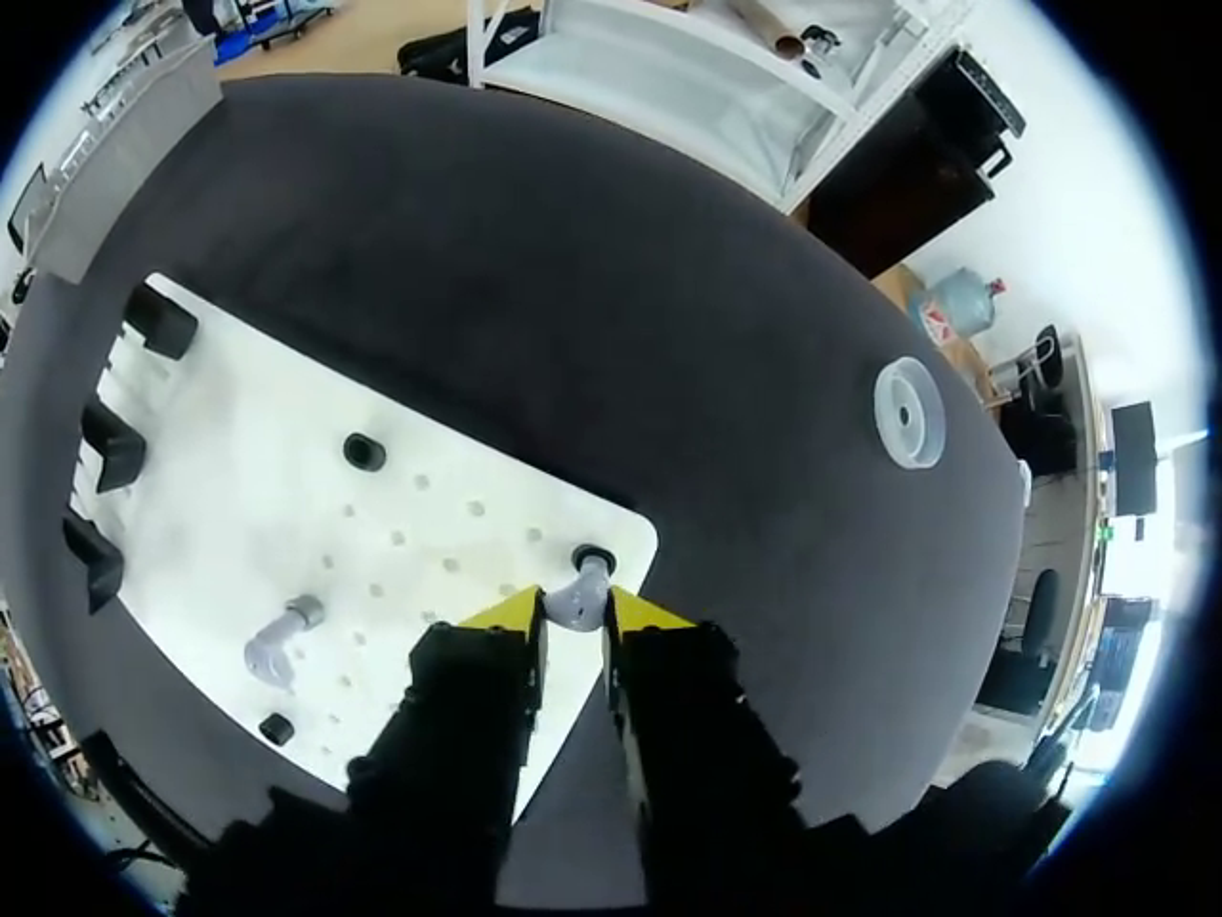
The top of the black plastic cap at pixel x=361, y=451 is 0.7 in above the table.
